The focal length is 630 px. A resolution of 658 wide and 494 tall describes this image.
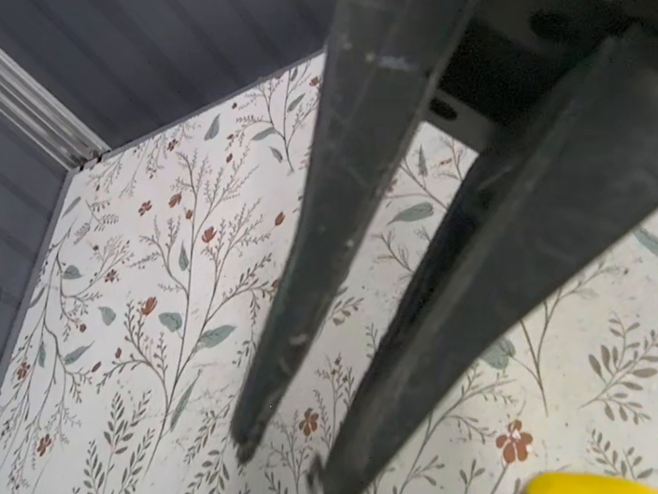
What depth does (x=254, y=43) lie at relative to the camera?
674mm

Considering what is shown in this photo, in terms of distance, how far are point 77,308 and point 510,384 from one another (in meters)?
0.41

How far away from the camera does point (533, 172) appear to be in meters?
0.09

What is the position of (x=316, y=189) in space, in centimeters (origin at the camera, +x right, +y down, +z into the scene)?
(-0.2, -0.8, 9.1)

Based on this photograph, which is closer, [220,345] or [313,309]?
[313,309]

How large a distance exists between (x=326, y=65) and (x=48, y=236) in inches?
26.80

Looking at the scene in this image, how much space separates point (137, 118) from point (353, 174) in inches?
28.71

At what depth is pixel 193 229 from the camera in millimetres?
559

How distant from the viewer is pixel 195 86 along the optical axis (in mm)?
722

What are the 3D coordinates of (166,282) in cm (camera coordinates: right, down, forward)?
(-14.0, 2.6, 54.2)

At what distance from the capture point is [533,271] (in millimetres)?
90

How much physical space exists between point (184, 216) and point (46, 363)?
0.17m

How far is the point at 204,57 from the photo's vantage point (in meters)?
0.69

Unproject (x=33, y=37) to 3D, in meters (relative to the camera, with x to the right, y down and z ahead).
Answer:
(-0.329, -0.217, 0.671)

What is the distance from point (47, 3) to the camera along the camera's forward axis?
2.088 ft

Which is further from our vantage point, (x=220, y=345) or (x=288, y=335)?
(x=220, y=345)

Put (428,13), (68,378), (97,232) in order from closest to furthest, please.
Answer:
(428,13) → (68,378) → (97,232)

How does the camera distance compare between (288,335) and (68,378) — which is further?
(68,378)

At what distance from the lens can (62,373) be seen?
0.55m

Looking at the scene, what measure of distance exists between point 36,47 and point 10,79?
0.05 meters

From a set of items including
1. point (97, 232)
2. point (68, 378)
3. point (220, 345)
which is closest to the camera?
point (220, 345)

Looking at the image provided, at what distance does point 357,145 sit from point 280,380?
3.5cm

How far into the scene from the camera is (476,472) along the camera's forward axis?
1.104ft
